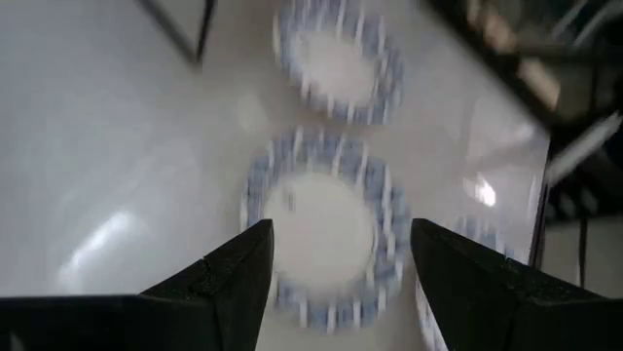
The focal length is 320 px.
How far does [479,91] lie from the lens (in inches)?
23.17

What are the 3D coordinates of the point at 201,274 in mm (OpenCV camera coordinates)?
(-24, 20, 67)

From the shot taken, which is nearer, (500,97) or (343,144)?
(343,144)

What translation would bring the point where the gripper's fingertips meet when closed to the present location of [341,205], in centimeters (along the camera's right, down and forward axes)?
(2.0, 1.0, 24.7)

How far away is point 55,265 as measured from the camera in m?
0.23

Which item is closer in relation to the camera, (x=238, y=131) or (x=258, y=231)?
(x=258, y=231)

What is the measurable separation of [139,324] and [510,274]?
69mm

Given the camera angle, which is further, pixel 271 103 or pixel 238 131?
pixel 271 103

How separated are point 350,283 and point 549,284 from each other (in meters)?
0.28

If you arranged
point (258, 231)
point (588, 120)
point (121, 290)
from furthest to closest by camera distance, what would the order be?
point (588, 120), point (121, 290), point (258, 231)

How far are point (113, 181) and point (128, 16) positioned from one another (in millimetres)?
179

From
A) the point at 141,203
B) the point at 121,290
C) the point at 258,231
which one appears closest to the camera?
the point at 258,231

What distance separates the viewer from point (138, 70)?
0.31 m

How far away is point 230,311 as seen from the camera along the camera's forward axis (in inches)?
2.62

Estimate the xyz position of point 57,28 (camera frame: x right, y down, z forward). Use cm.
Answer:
(-23.5, -13.7, 28.6)

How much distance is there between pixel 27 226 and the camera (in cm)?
23.2

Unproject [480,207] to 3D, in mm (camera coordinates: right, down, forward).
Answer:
(252, 43, 476)

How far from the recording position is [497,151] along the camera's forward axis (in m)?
0.55

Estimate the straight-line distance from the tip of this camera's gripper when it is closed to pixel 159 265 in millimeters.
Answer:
214

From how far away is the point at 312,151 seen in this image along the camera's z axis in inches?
13.07

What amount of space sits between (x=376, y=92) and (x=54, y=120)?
0.35 metres

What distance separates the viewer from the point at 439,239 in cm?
8.7

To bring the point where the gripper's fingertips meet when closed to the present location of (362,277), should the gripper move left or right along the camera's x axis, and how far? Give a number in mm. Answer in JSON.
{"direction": "right", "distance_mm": 40}

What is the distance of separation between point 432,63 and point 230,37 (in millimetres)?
355

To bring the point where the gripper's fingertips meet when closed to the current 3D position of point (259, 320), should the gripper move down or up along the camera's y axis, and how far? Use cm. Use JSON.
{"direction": "down", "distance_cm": 2.1}

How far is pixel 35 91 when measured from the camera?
0.859 ft

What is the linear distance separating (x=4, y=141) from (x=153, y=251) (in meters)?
0.14
